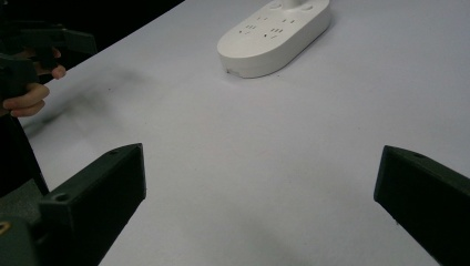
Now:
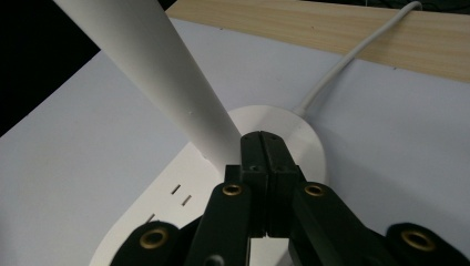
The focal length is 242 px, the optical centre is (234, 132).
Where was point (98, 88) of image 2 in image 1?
[180, 19]
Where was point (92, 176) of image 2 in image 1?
[191, 45]
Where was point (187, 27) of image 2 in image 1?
out of view
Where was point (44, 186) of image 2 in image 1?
[155, 55]
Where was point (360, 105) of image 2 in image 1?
[345, 0]
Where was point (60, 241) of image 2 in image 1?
[177, 66]
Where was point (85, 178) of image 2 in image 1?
[186, 46]
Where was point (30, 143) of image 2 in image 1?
[133, 46]
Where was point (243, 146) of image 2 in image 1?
out of view
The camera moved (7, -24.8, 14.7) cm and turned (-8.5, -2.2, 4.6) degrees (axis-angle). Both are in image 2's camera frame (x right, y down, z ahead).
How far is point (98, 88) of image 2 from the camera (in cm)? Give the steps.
Match in image 1: (180, 19)
Lens distortion: small
With the camera's turn undone = (180, 19) rotated by (8.5, 2.2, -4.6) degrees = (175, -22)
Shift in y = -22 - 88 = -110 px
Pixels from centre = -22 - 132 = -154 px
Depth = (focal length · move down - pixels from centre · move ahead) / shift = (242 · (-24.8) - (-154) · 14.7) / (-110) = (-6001.6 - (-2263.8)) / (-110) = -3737.8 / (-110) = 34.0 cm
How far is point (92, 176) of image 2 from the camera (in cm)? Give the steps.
Match in image 1: (191, 45)
Lens distortion: small
With the camera's turn undone = (191, 45) rotated by (8.5, 2.2, -4.6) degrees = (189, 6)
Shift in y = 6 - 176 = -170 px
Pixels from centre = 6 - 132 = -126 px
Depth = (focal length · move down - pixels from centre · move ahead) / shift = (242 · (-24.8) - (-126) · 14.7) / (-170) = (-6001.6 - (-1852.2)) / (-170) = -4149.4 / (-170) = 24.4 cm
